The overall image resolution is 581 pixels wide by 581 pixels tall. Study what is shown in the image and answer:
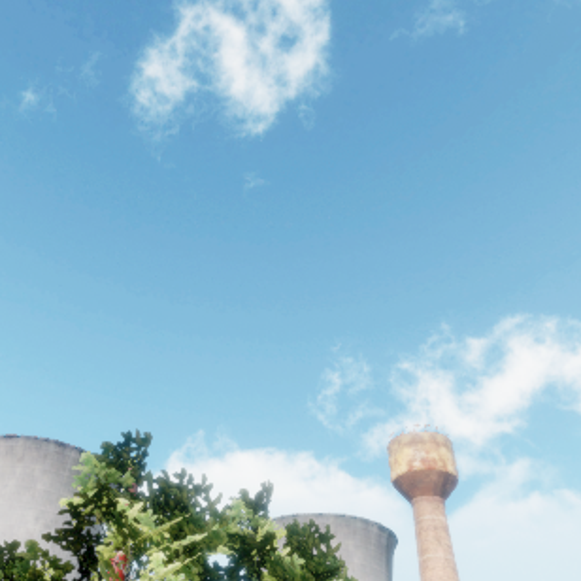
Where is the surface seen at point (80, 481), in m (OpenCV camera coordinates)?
(-4.41, 4.02, 11.64)

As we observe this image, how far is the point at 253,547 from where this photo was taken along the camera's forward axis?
14.4 metres

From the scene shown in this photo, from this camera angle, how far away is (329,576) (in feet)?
45.9

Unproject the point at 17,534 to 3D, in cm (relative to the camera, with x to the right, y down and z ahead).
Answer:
(-3555, 3194, 7065)

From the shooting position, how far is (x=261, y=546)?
14.5 metres

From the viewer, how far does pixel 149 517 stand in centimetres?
1117

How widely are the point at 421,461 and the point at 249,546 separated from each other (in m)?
60.0

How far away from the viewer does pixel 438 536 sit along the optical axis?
67.7 meters

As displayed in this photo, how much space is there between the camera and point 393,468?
74.0 m

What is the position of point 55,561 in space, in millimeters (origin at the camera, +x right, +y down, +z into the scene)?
(-4428, 5114, 10278)

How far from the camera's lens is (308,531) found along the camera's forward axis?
1493 centimetres

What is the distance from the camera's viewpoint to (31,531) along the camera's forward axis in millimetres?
71638

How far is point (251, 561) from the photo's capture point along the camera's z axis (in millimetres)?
14528

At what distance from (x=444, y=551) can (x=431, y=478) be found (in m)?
8.11
